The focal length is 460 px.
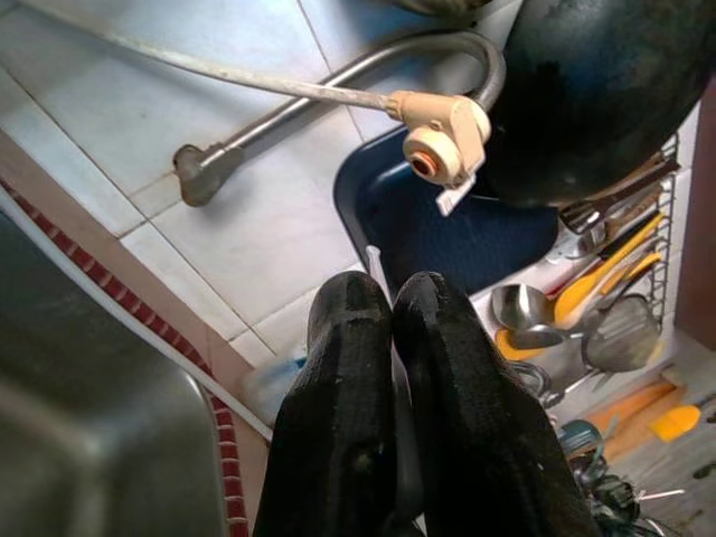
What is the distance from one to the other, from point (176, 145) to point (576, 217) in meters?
0.485

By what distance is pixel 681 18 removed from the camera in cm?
34.2

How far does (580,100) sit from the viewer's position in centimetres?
36.5

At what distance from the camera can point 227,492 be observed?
1.322 ft

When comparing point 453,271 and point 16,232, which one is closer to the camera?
point 16,232

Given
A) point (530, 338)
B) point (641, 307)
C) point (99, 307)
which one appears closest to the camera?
point (99, 307)

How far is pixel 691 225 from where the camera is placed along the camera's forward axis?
76.1 cm

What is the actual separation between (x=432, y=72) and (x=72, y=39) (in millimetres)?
330

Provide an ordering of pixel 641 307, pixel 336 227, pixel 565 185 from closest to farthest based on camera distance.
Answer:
pixel 565 185 < pixel 336 227 < pixel 641 307

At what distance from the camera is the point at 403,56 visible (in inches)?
16.92

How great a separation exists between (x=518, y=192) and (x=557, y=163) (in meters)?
0.053

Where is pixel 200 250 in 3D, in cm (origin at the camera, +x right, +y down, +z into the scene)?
(-17.6, -2.2, 48.9)

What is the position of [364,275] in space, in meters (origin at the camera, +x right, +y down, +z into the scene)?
(0.000, 0.001, 0.095)

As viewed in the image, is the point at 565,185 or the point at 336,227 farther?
the point at 336,227

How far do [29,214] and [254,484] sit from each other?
30.7 cm

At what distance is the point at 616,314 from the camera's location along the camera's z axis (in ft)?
2.633

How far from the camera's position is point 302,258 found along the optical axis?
21.62 inches

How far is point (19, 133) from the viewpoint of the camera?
37.1 cm

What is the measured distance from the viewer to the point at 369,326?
0.075 metres

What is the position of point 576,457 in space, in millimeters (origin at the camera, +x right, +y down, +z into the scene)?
(379, 330, 794)

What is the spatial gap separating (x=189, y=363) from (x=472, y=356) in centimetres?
42.9

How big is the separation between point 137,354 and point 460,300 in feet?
1.387
